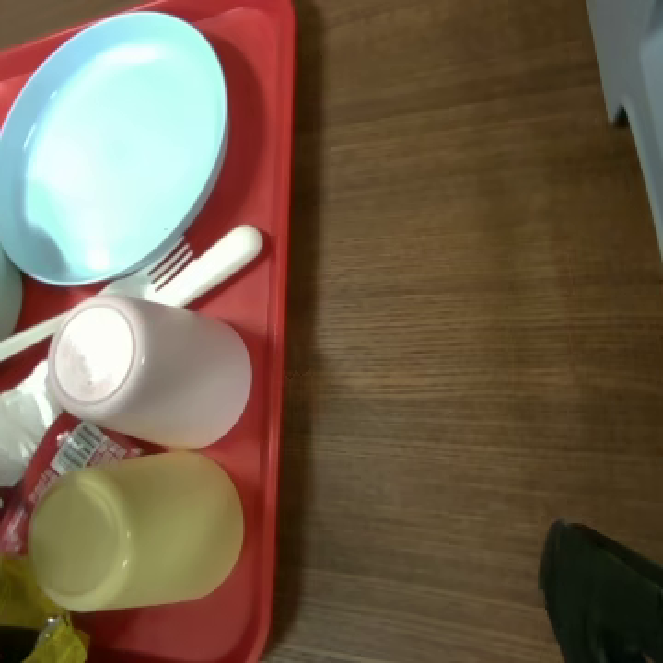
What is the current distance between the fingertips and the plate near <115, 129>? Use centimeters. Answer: Approximately 36.1 centimeters
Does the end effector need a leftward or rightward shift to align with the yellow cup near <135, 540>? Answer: Left
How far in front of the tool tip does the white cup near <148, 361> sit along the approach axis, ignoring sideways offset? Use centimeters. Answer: Approximately 14.9 centimeters
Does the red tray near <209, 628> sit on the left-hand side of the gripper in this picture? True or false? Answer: True
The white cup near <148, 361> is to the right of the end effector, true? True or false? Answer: False
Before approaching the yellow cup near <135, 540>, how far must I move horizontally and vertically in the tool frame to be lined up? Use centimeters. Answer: Left: 5.3 centimeters, down: 10.2 centimeters
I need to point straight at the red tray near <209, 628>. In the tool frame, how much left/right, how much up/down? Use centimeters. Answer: Left: 3.0 centimeters, down: 19.0 centimeters
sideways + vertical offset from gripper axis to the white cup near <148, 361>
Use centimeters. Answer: Left: 5.0 centimeters, down: 4.4 centimeters
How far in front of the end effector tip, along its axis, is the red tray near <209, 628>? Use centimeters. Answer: Approximately 13.8 centimeters
